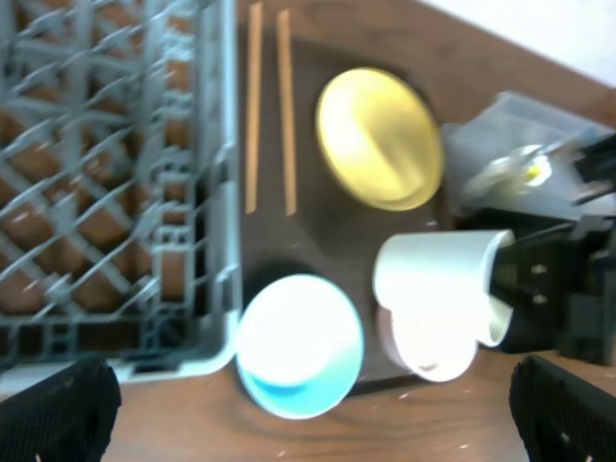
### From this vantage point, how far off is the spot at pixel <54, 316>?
About 30.9cm.

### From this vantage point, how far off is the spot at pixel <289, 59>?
About 48.6cm.

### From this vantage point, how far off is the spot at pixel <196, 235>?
About 37.4cm.

